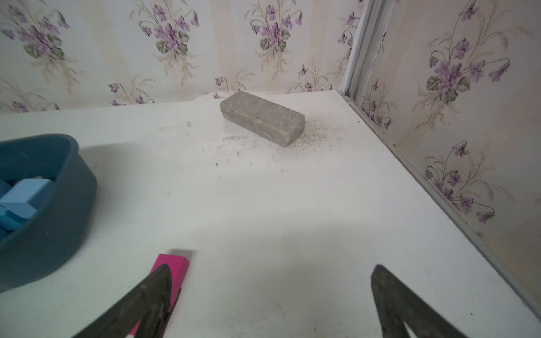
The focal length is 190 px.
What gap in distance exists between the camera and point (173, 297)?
179mm

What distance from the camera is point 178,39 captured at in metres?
0.42

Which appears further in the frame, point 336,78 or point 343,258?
point 336,78

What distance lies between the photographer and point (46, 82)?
0.42 metres

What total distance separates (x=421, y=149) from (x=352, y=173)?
0.17m

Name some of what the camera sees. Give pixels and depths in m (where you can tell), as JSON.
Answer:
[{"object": "teal tub", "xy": [59, 234], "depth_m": 0.187}, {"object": "pink block", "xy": [173, 269]}]

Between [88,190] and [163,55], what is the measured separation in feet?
1.08

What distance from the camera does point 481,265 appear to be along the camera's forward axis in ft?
0.69

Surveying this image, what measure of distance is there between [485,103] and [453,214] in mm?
150

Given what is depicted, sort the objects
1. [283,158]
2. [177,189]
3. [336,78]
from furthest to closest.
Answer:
[336,78], [283,158], [177,189]

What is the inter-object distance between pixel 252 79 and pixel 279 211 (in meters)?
0.37

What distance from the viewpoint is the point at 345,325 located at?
0.17 meters

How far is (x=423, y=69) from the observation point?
0.34m

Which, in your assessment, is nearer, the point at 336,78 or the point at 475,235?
the point at 475,235

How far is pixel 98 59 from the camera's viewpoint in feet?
1.34

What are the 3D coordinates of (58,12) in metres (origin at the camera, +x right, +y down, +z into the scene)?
(-0.397, -0.270, 0.354)

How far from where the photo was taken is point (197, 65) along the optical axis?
17.77 inches

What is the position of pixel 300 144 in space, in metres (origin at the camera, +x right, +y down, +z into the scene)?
(0.054, -0.040, 0.348)
